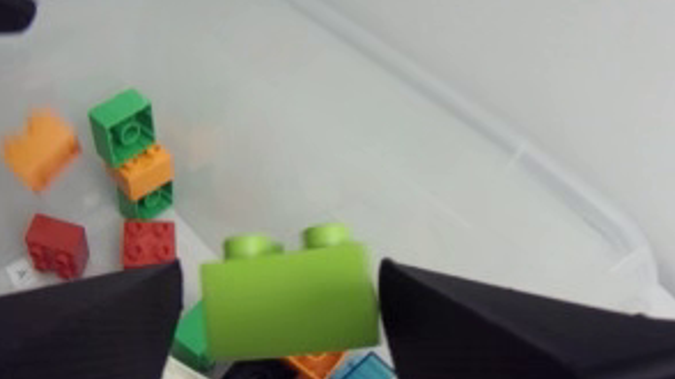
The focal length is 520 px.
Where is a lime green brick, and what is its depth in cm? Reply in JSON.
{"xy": [290, 302], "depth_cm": 9.8}
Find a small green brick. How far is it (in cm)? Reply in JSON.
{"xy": [152, 205], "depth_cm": 31.9}
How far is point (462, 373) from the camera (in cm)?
7.6
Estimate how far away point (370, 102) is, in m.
0.206
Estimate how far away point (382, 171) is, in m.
0.213
